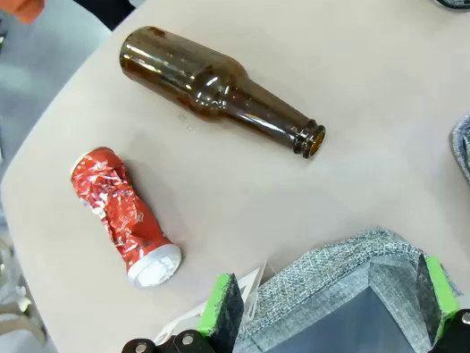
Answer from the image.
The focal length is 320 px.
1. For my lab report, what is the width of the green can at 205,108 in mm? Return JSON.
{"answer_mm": null}
2. What is the depth value of the crushed red can in mm? Return JSON.
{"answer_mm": 245}
3. To pick up the brown bottle at 216,88, how wide is it across in mm? Return JSON.
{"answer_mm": 47}
